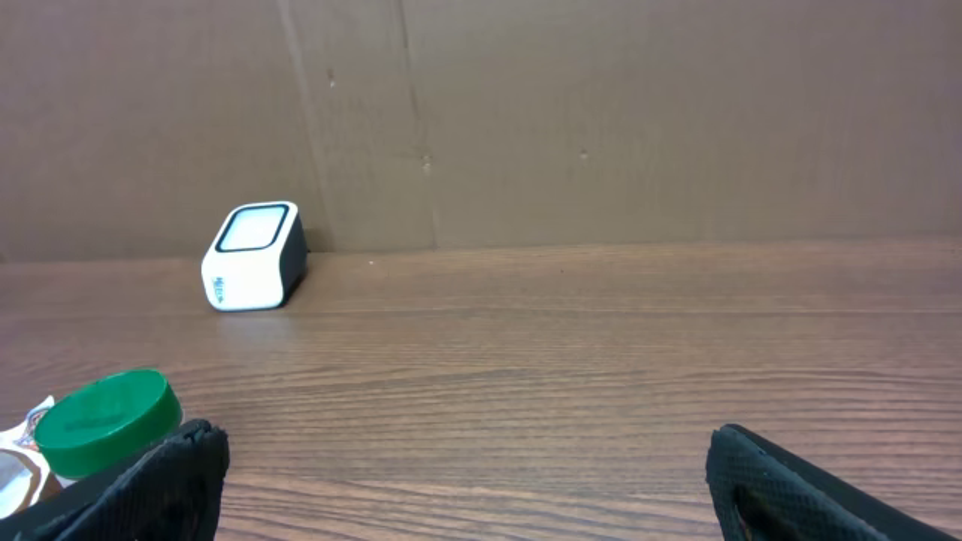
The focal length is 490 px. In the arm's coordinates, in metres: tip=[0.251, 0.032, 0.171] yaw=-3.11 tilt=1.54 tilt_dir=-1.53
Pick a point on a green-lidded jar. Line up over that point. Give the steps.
Green-lidded jar: at (114, 415)
Spot straight below the gripper: below the picture
Gap right in the picture: about -0.216 m
Gap up in the picture: about 0.136 m
Picture right, in the arm's axes = (cos(yaw), sin(yaw)) = (cos(-3.11), sin(-3.11)) = (-1.000, -0.032)
Picture up, in the arm's axes = (-sin(yaw), cos(yaw)) = (0.032, -1.000)
Move = gap right * picture right + gap up * picture up = -0.216 * (-1.000, -0.032) + 0.136 * (0.032, -1.000) = (0.220, -0.129) m
Target = tip + move = (0.251, 0.032) + (0.220, -0.129) = (0.471, -0.097) m
Length of the move = sqrt(0.220^2 + (-0.129)^2) = 0.255 m
Lined up before moving (within 0.02 m)? 0.255 >= 0.02, so no
